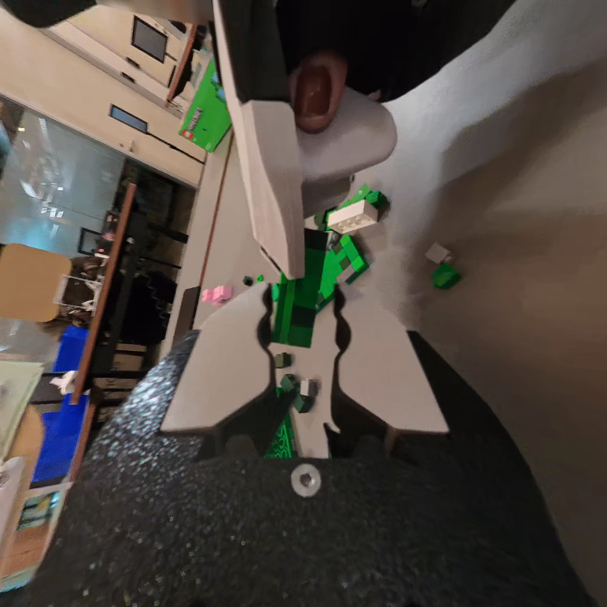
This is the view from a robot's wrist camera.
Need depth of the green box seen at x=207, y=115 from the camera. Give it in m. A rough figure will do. About 0.50 m
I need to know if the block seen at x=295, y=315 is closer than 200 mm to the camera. Yes
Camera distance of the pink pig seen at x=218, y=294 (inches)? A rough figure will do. About 13 in
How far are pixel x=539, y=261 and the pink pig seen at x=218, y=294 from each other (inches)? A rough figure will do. About 12 in
